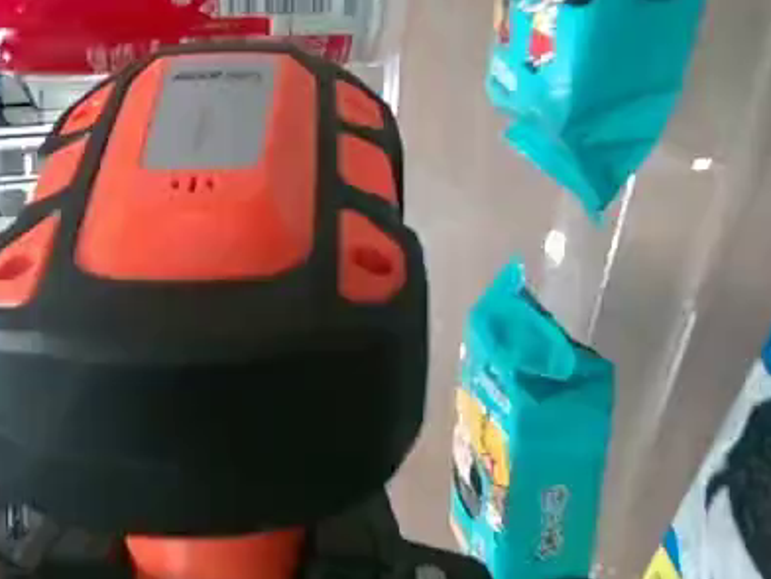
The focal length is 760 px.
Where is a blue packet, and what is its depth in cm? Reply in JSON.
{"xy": [537, 390], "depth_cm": 21.7}
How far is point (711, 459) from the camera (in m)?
0.203
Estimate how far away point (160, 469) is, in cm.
7.6
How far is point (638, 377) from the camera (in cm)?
23.2
